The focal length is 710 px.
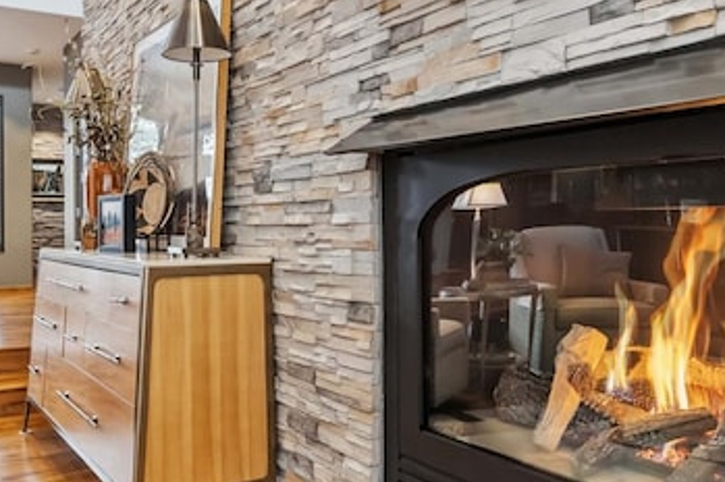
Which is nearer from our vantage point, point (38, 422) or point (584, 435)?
point (584, 435)

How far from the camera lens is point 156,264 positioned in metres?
1.99

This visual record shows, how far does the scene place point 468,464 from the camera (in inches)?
61.8

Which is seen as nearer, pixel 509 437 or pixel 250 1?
pixel 509 437

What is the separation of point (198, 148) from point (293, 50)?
0.64 meters

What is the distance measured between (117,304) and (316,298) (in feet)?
2.11

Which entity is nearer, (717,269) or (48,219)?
(717,269)

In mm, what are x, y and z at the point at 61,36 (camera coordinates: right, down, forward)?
(-2800, -1899, 6374)

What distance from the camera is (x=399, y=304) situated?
1.76 metres

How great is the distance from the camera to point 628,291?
4.43 feet

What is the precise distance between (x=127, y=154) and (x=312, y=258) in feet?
5.86

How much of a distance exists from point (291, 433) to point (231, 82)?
1250 mm

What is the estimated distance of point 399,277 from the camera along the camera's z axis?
5.74 ft

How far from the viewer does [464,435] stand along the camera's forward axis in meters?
1.64

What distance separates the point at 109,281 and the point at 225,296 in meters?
0.43

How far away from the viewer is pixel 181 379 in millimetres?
2021

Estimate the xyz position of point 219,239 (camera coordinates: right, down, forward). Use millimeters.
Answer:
(-519, -4, 2517)

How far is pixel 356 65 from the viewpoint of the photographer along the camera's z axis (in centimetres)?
190

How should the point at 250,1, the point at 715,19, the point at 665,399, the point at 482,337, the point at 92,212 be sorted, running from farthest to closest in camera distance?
the point at 92,212 → the point at 250,1 → the point at 482,337 → the point at 665,399 → the point at 715,19

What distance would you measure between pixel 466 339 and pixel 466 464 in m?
0.27

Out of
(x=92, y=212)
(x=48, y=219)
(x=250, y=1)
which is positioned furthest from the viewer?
(x=48, y=219)

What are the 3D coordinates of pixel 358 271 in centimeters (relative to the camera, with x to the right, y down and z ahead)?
(-1, 8, 187)

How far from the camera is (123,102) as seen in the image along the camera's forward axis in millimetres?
3569
